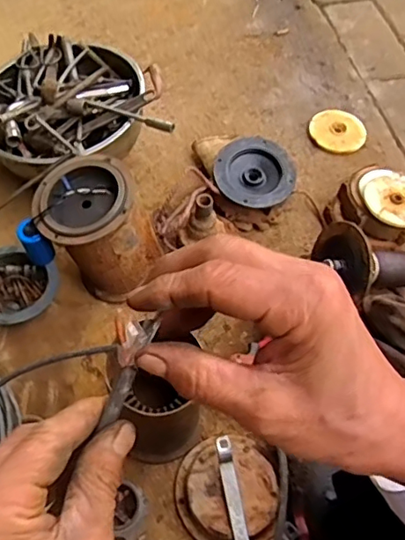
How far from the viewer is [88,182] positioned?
0.772m

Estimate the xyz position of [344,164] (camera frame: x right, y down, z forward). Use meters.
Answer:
(0.277, -0.206, 1.097)

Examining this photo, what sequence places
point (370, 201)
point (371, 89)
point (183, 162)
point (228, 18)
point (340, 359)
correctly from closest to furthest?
point (340, 359)
point (370, 201)
point (183, 162)
point (371, 89)
point (228, 18)

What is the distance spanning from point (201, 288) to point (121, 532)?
576 mm

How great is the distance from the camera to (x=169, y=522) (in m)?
0.730

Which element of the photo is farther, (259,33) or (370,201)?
(259,33)

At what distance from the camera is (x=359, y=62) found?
4.154 feet

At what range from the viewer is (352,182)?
3.214ft

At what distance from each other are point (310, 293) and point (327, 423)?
56 mm

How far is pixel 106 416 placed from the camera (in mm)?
262

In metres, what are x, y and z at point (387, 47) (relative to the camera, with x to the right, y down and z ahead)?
(0.420, -0.507, 1.285)

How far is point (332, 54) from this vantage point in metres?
1.265

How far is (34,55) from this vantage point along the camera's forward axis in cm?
99.9

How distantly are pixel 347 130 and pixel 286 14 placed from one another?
42.7 cm

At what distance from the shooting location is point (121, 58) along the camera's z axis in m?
1.018

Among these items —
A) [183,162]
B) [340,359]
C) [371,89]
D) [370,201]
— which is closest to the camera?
[340,359]

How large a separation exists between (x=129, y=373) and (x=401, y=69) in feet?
3.975

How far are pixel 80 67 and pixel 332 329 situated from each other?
946mm

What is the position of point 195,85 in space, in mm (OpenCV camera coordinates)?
(-17, -396, 1183)

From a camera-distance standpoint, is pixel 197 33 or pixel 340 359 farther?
pixel 197 33

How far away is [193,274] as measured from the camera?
0.242 metres

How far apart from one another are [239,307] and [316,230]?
2.565ft

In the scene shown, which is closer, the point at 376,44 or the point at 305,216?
the point at 305,216
